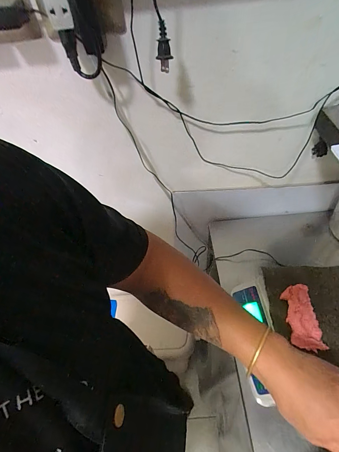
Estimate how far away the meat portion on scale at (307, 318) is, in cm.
46.5
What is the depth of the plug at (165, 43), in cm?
37.7
